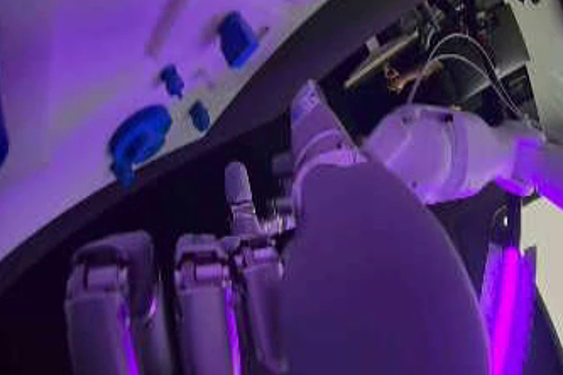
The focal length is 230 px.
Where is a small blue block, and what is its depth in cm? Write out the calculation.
Position in the image: (237, 39)
Endpoints: (223, 52), (249, 25)
Size in pixels = sqrt((249 - 223)^2 + (52 - 25)^2) = 37 px
Actual size ≈ 2.4 cm
Depth = focal length * actual size / size in pixels = 230 * 2.4 / 37 = 14.9 cm
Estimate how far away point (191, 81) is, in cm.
18.4
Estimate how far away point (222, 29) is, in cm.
13.7
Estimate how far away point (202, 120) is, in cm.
23.4
